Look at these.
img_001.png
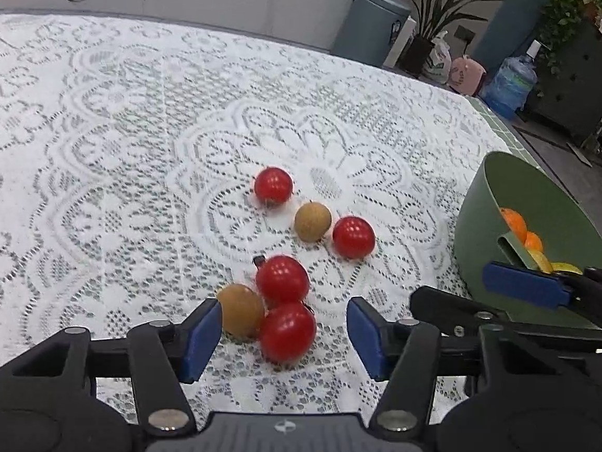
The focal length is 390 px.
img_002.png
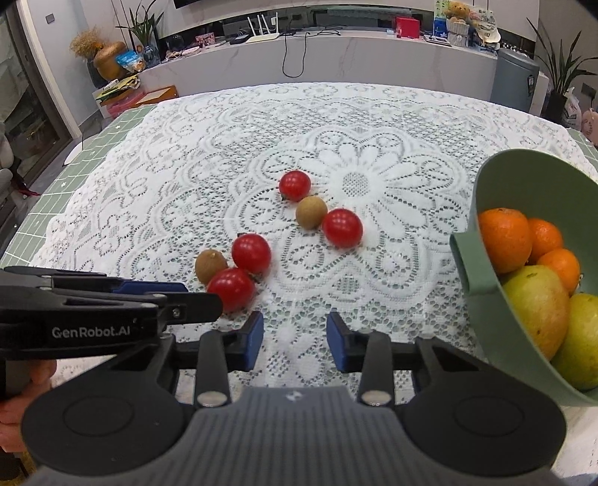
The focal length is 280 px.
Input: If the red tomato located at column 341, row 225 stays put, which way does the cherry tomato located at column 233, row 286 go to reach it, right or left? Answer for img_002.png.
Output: Right.
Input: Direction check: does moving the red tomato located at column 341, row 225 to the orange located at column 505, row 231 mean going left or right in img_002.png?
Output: Right.
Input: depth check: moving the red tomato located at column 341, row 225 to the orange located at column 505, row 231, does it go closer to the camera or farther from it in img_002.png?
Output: Closer.
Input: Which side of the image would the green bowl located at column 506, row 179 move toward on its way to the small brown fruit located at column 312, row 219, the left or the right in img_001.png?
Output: Left.
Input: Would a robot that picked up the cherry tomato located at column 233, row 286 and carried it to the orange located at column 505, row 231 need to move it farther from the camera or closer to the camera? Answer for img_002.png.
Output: Closer.
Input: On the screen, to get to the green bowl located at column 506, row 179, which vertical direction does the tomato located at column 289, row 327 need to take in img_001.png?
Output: Up.
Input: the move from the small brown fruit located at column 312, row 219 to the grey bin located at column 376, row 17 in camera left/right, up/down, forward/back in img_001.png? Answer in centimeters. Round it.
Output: Right: 37 cm, up: 84 cm, forward: 121 cm.
